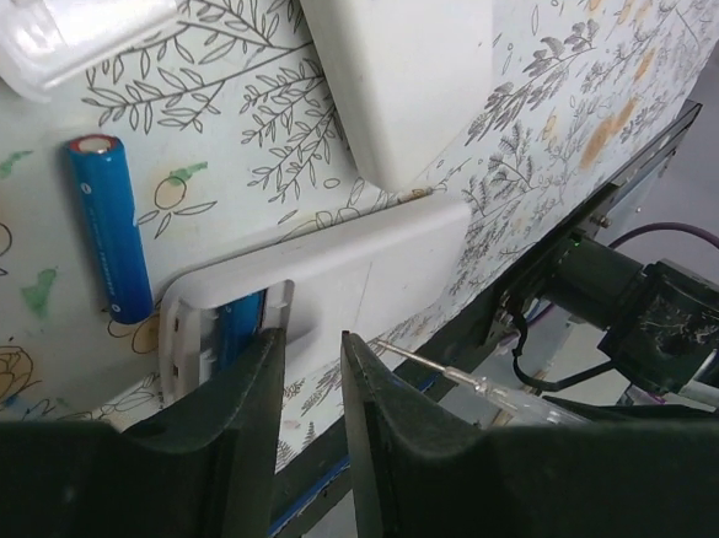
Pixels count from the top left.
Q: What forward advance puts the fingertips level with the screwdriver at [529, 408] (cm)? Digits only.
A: 1
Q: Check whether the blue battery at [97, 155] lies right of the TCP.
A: No
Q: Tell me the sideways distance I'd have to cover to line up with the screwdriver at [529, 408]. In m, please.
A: 0.10 to the right
